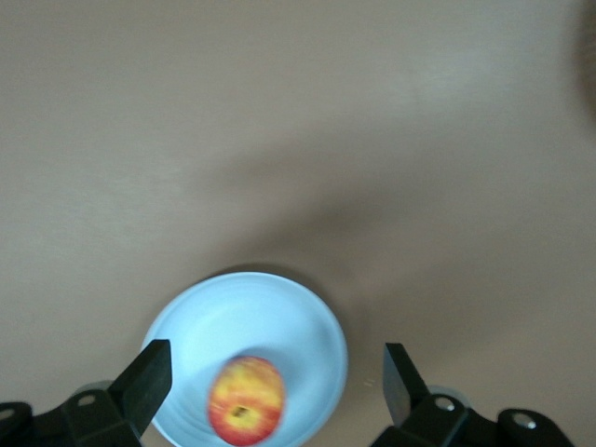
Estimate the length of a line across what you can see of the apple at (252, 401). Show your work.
Physical size ≈ 6.7 cm
Endpoints: (209, 401), (283, 401)
Size in the image = 283 - 209 = 74 px
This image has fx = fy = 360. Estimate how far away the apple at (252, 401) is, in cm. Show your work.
Distance = focal length * physical size / size in the image = 360 * 6.7 / 74 = 32.6 cm
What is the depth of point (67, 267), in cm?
33.9
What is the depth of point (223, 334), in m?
0.369
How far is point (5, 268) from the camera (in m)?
0.330
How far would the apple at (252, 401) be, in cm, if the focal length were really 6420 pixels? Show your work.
Distance = focal length * physical size / size in the image = 6420 * 6.7 / 74 = 581.3 cm
